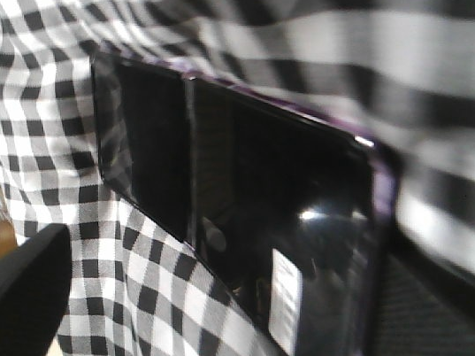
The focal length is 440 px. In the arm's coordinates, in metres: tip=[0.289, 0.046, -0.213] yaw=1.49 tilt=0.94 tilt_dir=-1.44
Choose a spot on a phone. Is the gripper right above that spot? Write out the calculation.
Phone: at (282, 204)
Where the gripper would land: (264, 227)
Gap right in the picture ≈ 0.005 m
Gap up in the picture ≈ 0.011 m
Picture right, in the arm's axes = (cos(yaw), sin(yaw)) = (cos(1.49), sin(1.49)) = (0.081, 0.997)
Picture up, in the arm's axes = (-sin(yaw), cos(yaw)) = (-0.997, 0.081)
Move = gap right × picture right + gap up × picture up = 0.005 × (0.081, 0.997) + 0.011 × (-0.997, 0.081) = (-0.011, 0.006) m
Goal = tip + move = (0.289, 0.046) + (-0.011, 0.006) = (0.278, 0.052) m
Distance to move = √((-0.011)² + 0.006²) = 0.013 m
Lined up (within 0.02 m)? 0.013 < 0.02, so yes
